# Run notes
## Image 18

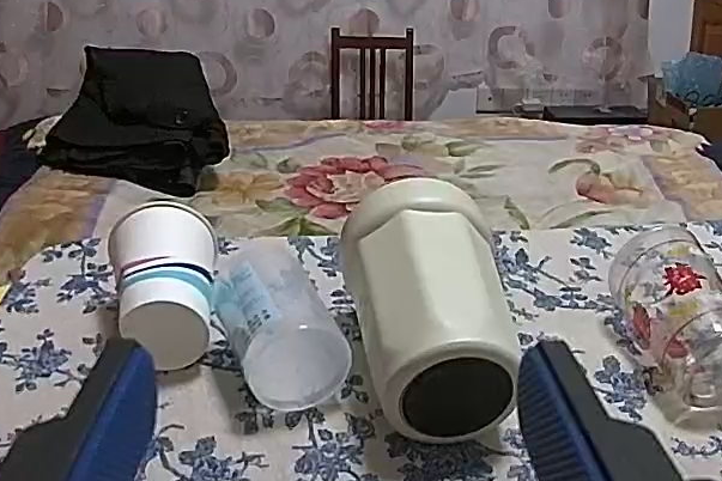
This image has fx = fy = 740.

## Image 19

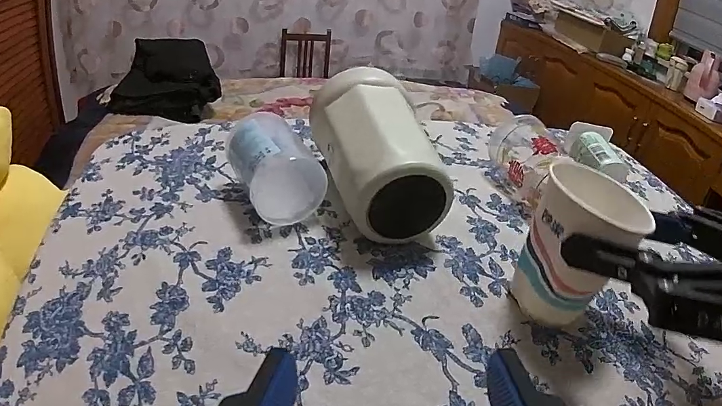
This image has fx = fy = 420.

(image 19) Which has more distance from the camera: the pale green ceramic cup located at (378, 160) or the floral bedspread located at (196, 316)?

The pale green ceramic cup.

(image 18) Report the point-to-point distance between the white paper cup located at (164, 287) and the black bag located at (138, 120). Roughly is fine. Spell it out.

Ninety-seven centimetres.

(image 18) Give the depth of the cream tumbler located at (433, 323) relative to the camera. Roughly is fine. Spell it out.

Thirty-two centimetres.

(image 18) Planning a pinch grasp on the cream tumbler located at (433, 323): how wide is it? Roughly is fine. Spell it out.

Seven centimetres.

